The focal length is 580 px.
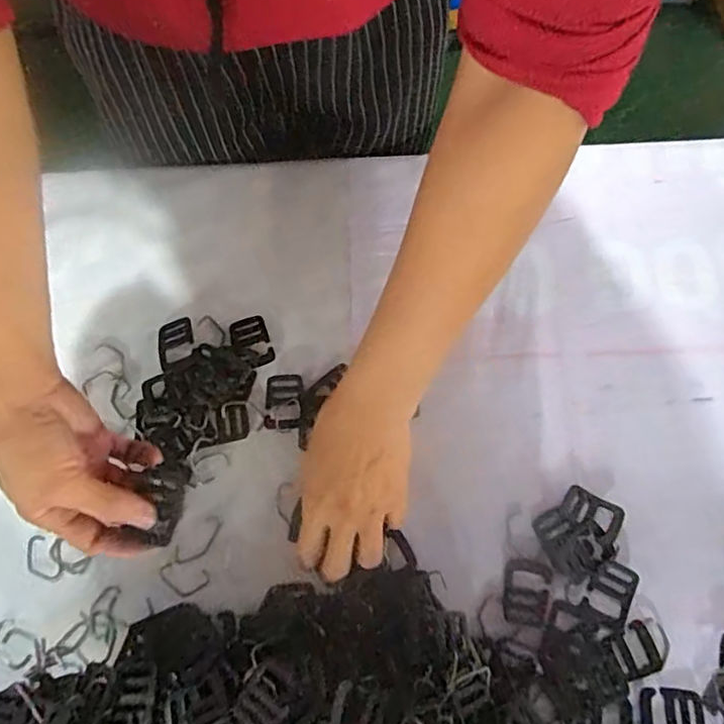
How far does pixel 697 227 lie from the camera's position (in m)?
0.498

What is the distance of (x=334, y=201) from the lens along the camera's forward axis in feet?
1.714

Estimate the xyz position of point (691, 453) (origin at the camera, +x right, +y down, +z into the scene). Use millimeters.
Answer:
(261, 72, 448)

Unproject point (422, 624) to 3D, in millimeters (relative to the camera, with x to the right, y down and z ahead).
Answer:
(42, 178, 407)

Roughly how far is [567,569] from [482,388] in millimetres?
148

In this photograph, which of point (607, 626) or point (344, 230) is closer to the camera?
point (607, 626)

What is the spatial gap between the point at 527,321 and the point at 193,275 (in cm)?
29.3

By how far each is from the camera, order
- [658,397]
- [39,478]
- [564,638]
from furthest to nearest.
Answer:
1. [658,397]
2. [564,638]
3. [39,478]

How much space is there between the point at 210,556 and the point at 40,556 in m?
0.127

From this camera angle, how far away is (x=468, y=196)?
272 millimetres

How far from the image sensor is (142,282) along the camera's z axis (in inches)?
20.03

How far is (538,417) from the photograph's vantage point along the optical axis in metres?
0.466

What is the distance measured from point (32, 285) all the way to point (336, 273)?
0.237 metres

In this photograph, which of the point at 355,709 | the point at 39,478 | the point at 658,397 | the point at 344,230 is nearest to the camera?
the point at 39,478

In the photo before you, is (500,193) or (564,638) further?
(564,638)

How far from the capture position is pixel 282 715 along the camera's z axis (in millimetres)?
379

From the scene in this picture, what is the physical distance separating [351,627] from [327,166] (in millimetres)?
384

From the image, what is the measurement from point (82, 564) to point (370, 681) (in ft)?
0.754

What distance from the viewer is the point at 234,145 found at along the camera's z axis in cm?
53.4

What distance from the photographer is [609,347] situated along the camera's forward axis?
1.569 ft

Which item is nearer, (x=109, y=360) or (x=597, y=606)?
(x=597, y=606)

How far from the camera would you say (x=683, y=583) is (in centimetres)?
42.1

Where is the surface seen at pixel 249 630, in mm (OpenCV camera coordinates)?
(-77, 185, 422)
